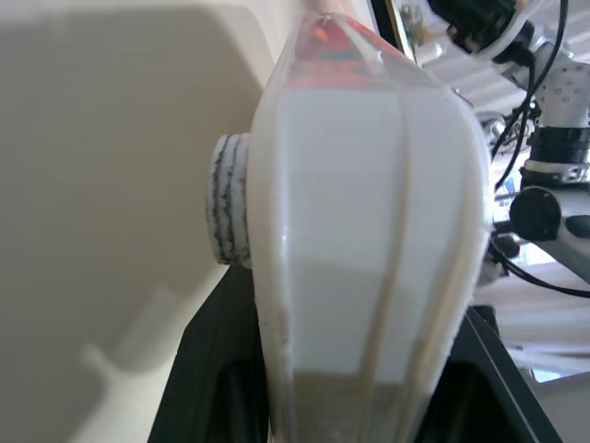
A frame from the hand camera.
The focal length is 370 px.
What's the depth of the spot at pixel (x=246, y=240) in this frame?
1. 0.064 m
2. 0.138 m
1. 0.064 m
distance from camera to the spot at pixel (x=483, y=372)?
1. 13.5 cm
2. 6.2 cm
2. 6.2 cm
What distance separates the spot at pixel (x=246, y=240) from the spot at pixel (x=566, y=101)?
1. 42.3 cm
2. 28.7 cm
1. 42.3 cm
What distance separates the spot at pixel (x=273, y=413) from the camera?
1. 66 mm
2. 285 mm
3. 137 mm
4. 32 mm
1. 66 mm
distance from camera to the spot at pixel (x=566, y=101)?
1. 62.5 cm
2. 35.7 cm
2. 35.7 cm
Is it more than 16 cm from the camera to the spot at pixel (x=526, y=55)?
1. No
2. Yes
2. Yes
